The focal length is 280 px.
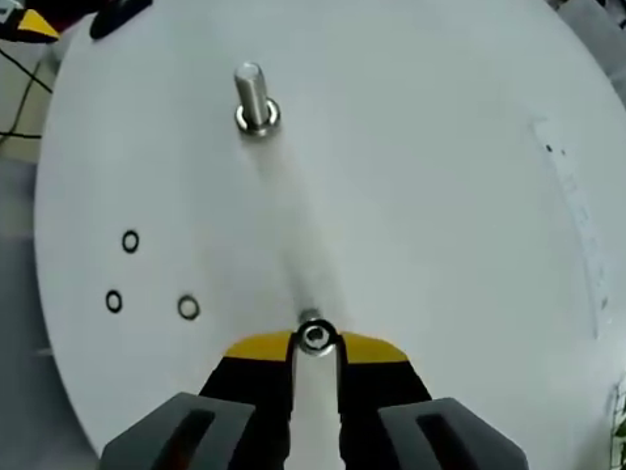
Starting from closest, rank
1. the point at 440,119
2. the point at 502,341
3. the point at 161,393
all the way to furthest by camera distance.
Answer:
the point at 161,393 < the point at 502,341 < the point at 440,119

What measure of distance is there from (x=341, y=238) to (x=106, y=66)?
0.344 metres

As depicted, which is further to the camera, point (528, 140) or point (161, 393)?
point (528, 140)

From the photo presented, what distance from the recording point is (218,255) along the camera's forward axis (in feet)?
0.629

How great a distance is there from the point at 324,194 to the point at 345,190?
0.016 metres

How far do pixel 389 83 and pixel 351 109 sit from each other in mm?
54

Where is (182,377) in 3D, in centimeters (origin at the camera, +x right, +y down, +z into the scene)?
(-9.6, 10.9, 17.3)

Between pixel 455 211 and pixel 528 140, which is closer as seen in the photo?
pixel 455 211

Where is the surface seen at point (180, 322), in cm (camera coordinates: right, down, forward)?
(-9.7, 6.6, 18.1)

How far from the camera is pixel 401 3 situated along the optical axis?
26.2 centimetres

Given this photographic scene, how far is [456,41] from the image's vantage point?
0.253 m

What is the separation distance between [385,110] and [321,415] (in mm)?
253

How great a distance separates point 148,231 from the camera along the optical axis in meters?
0.192

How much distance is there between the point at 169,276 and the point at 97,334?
0.308ft

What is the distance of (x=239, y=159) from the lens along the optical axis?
0.677ft

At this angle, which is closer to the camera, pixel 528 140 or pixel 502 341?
pixel 502 341

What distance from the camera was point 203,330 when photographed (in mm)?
181

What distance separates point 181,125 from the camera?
0.210 metres

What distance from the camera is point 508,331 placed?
0.626 feet

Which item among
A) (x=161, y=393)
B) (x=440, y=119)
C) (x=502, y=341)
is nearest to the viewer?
(x=161, y=393)

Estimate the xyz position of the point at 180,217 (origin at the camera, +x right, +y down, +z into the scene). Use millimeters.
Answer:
(-101, -12, 195)

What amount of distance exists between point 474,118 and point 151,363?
1.195 ft

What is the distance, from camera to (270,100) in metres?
0.197
